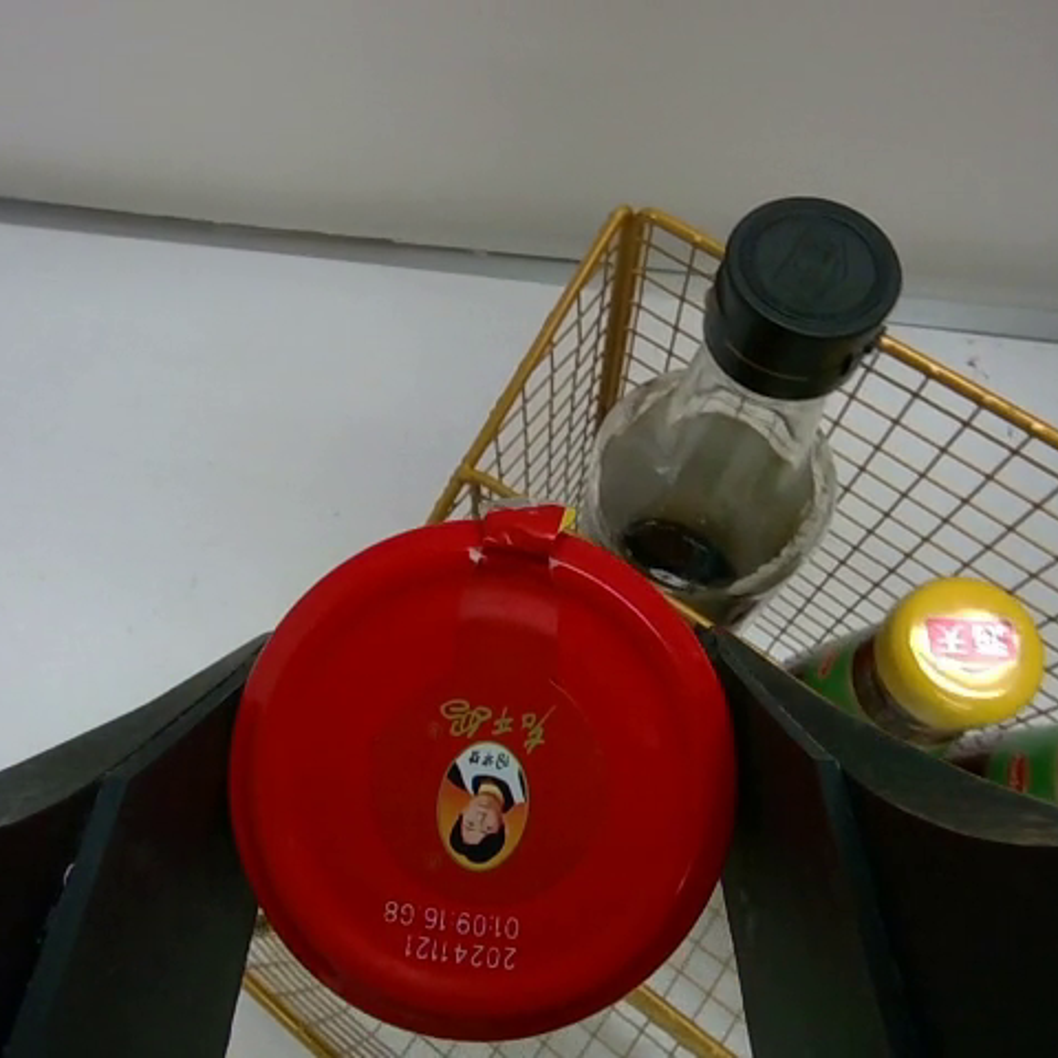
- To pick up the red cap at pixel (486, 737), how wide is it across?
- 6.1 cm
- Hey, how wide's the yellow cap at pixel (959, 644)?
- 3.2 cm
- Tell me the distance from the viewpoint to the red cap at pixel (486, 737).
- 10.7 cm
